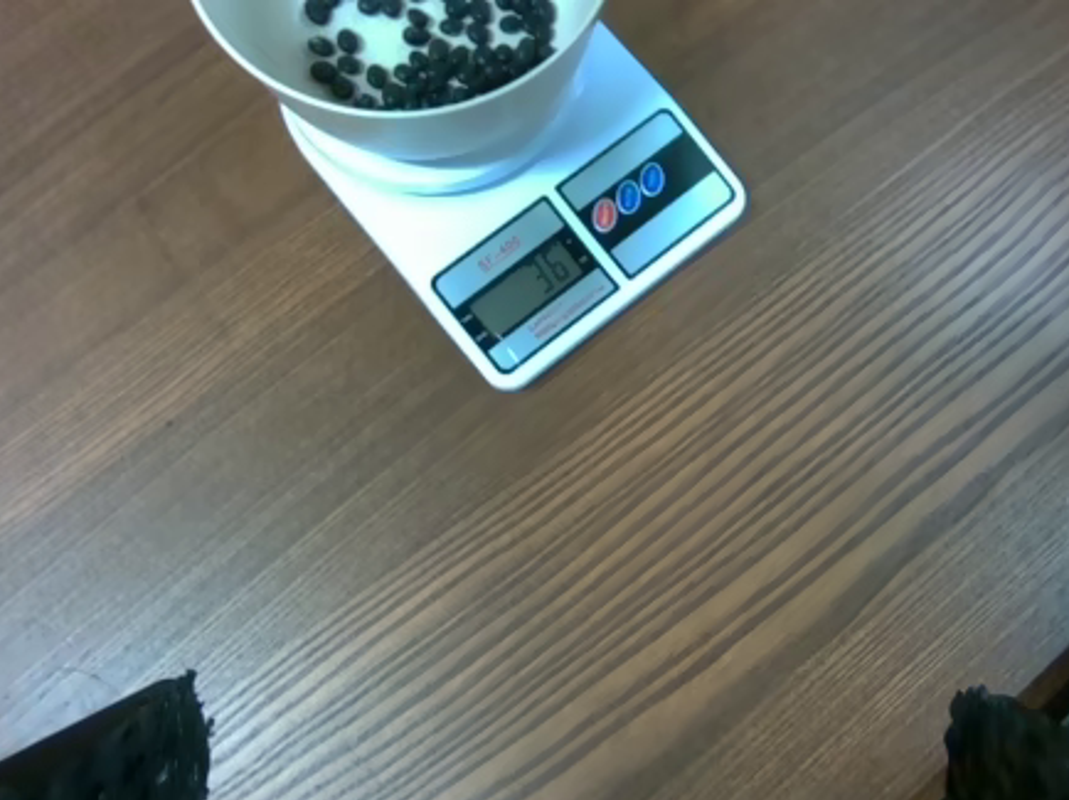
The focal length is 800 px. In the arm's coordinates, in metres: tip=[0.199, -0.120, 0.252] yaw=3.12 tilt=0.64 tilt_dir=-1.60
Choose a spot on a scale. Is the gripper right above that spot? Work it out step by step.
Scale: pixel (543, 259)
Where the gripper would land: (590, 629)
Gap right in the image ≈ -0.024 m
Gap up in the image ≈ 0.165 m
Image right, in the arm's axes = (cos(yaw), sin(yaw)) = (cos(3.12), sin(3.12)) = (-1.000, 0.022)
Image up, in the arm's axes = (-sin(yaw), cos(yaw)) = (-0.022, -1.000)
Move = gap right × image right + gap up × image up = -0.024 × (-1.000, 0.022) + 0.165 × (-0.022, -1.000) = (0.020, -0.166) m
New position = tip + move = (0.199, -0.120) + (0.020, -0.166) = (0.219, -0.286) m
Length of the move = √(0.020² + (-0.166)²) = 0.167 m
Lined up (within 0.02 m)? 0.167 ≥ 0.02, so no
